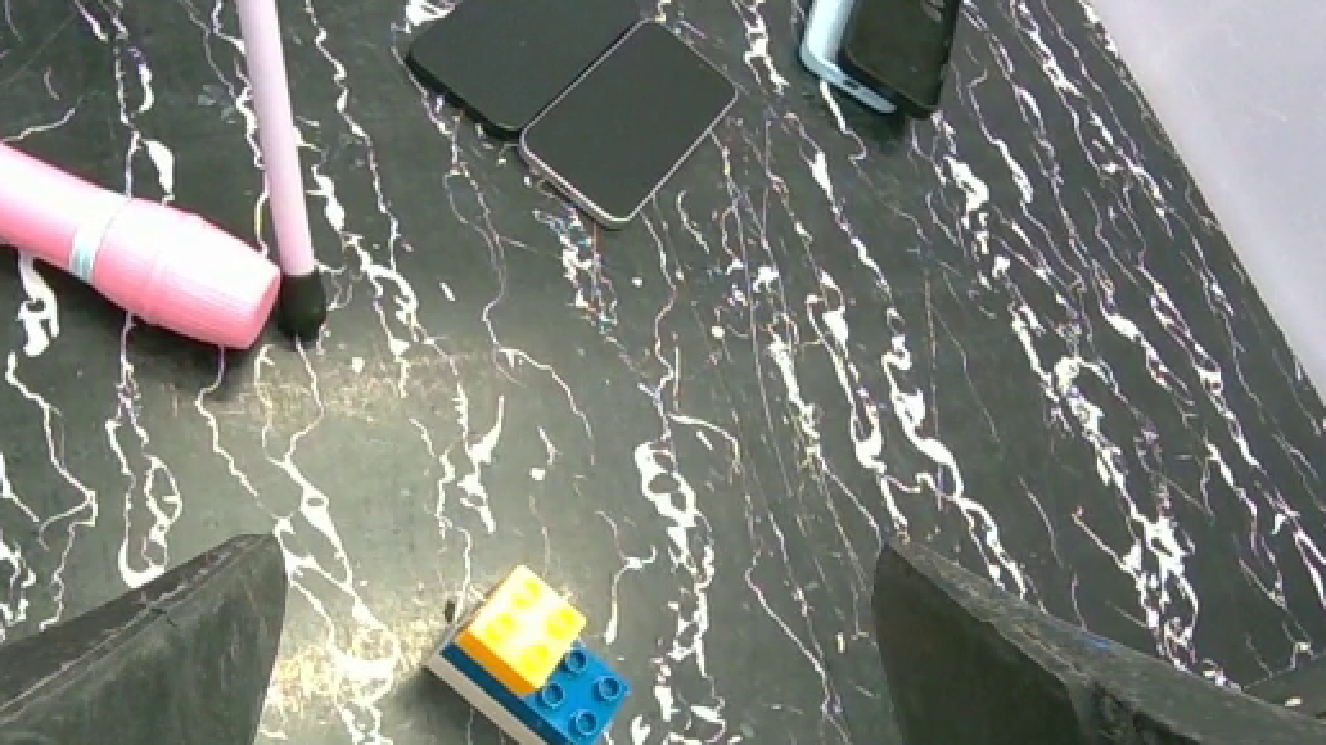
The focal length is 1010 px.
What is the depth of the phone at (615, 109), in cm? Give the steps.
True size ≈ 6.8 cm
Edges: (582, 80), (676, 164)
Size in pixels = sqrt((676 - 582)^2 + (164 - 80)^2) = 126 px
Distance = focal length * true size / size in pixels = 1010 * 6.8 / 126 = 54.5 cm
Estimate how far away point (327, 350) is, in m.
0.428
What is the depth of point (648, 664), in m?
0.428
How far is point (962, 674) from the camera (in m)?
0.117
